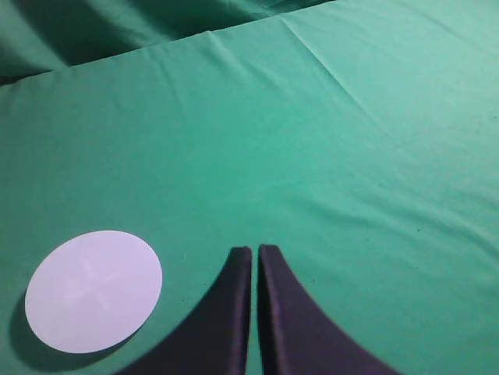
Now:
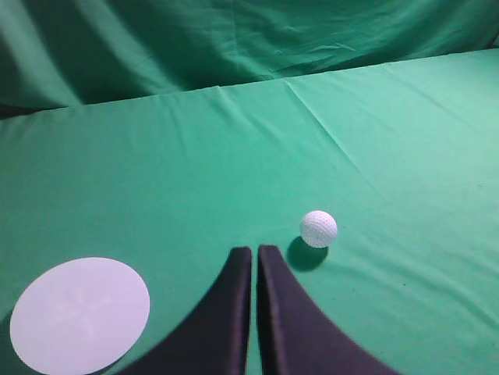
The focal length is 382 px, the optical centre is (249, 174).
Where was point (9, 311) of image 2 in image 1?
[23, 291]
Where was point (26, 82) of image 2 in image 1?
[4, 48]
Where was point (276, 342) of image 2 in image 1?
on the gripper
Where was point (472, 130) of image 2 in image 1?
[486, 54]
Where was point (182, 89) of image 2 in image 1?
[171, 38]
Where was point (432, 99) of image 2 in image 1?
[441, 23]
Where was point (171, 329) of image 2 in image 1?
[185, 295]
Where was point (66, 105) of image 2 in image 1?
[51, 69]
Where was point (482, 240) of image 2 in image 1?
[498, 176]
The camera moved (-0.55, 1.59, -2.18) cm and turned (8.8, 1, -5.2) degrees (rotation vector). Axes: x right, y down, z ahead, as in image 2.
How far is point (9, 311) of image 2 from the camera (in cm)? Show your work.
Match in image 1: (23, 291)
Lens distortion: small
Without the rotation = (23, 291) rotated by (-8.8, -1, 5.2) degrees = (-13, 337)
Parallax in y = 337 − 311 = 26 px
Pixels from centre = 337 − 174 = 163 px
Depth = (focal length × move down − pixels from centre × move ahead) ÷ parallax = (382 × 1.59 − 163 × (-2.18)) ÷ 26 = (607.38 − (-355.34)) ÷ 26 = 962.72 ÷ 26 = 37.0 cm
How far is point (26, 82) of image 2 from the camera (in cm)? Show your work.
Match in image 1: (4, 48)
Lens distortion: small
Without the rotation = (4, 48) rotated by (-8.8, -1, 5.2) degrees = (14, 88)
Parallax in x = 14 − 26 = -12 px
Pixels from centre = 14 − 249 = -235 px
Depth = (focal length × move right − pixels from centre × move ahead) ÷ parallax = (382 × (-0.55) − (-235) × (-2.18)) ÷ (-12) = (-210.1 − 512.3) ÷ (-12) = -722.4 ÷ (-12) = 60.2 cm
